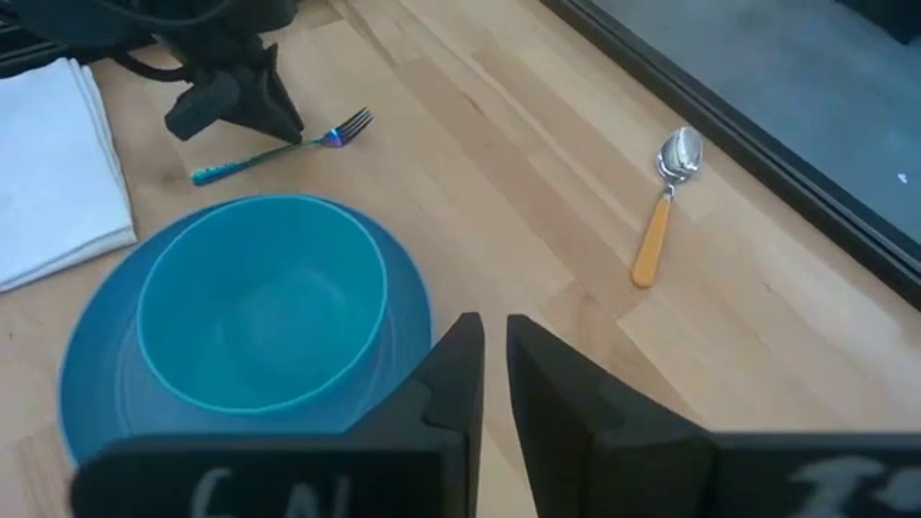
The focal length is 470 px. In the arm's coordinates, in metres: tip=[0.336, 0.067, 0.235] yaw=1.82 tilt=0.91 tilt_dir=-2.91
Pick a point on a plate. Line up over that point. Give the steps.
Plate: at (117, 403)
Spot straight below the gripper: (473, 475)
Error right in the image ≈ -0.242 m
Error up in the image ≈ 0.040 m
Image right, in the arm's axes = (cos(yaw), sin(yaw)) = (cos(1.82), sin(1.82)) = (-0.247, 0.969)
Image up, in the arm's axes = (-sin(yaw), cos(yaw)) = (-0.969, -0.247)
Move = error right * image right + error up * image up = -0.242 * (-0.247, 0.969) + 0.040 * (-0.969, -0.247) = (0.021, -0.244) m
Goal = tip + move = (0.336, 0.067) + (0.021, -0.244) = (0.357, -0.177) m
Length of the move = sqrt(0.021^2 + (-0.244)^2) = 0.245 m
Lined up to begin with (within 0.02 m)? 0.245 >= 0.02, so no
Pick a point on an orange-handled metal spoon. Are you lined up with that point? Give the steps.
Orange-handled metal spoon: at (679, 157)
Spot straight below the gripper: (473, 475)
Error right in the image ≈ 0.210 m
Error up in the image ≈ 0.289 m
Image right, in the arm's axes = (cos(yaw), sin(yaw)) = (cos(1.82), sin(1.82)) = (-0.247, 0.969)
Image up, in the arm's axes = (-sin(yaw), cos(yaw)) = (-0.969, -0.247)
Move = error right * image right + error up * image up = 0.210 * (-0.247, 0.969) + 0.289 * (-0.969, -0.247) = (-0.332, 0.132) m
Goal = tip + move = (0.336, 0.067) + (-0.332, 0.132) = (0.004, 0.199) m
Length of the move = sqrt((-0.332)^2 + 0.132^2) = 0.357 m
Lined up (within 0.02 m)? 0.357 >= 0.02, so no
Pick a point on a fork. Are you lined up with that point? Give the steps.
Fork: at (337, 137)
Spot straight below the gripper: (473, 475)
Error right in the image ≈ -0.132 m
Error up in the image ≈ 0.308 m
Image right, in the arm's axes = (cos(yaw), sin(yaw)) = (cos(1.82), sin(1.82)) = (-0.247, 0.969)
Image up, in the arm's axes = (-sin(yaw), cos(yaw)) = (-0.969, -0.247)
Move = error right * image right + error up * image up = -0.132 * (-0.247, 0.969) + 0.308 * (-0.969, -0.247) = (-0.266, -0.204) m
Goal = tip + move = (0.336, 0.067) + (-0.266, -0.204) = (0.070, -0.137) m
Length of the move = sqrt((-0.266)^2 + (-0.204)^2) = 0.335 m
Lined up (within 0.02 m)? 0.335 >= 0.02, so no
